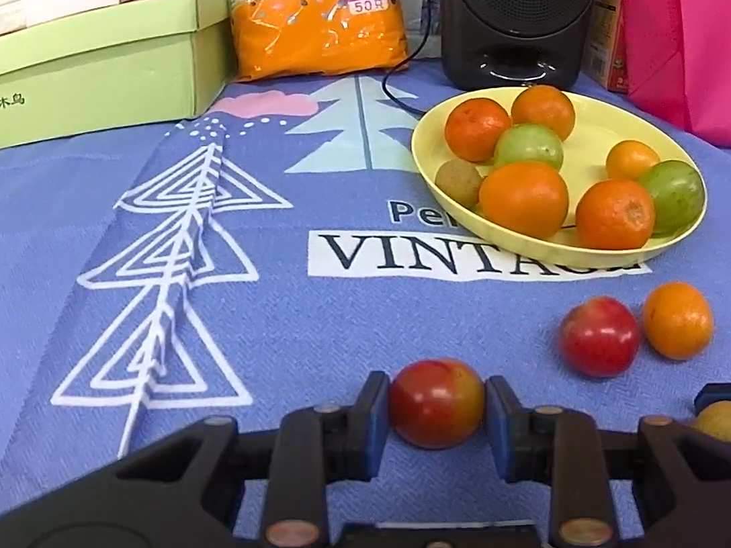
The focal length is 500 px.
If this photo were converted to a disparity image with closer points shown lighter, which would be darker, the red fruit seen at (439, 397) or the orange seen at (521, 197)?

the orange

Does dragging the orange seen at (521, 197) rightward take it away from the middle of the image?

yes

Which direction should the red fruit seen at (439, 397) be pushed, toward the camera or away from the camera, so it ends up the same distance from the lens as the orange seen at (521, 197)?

away from the camera

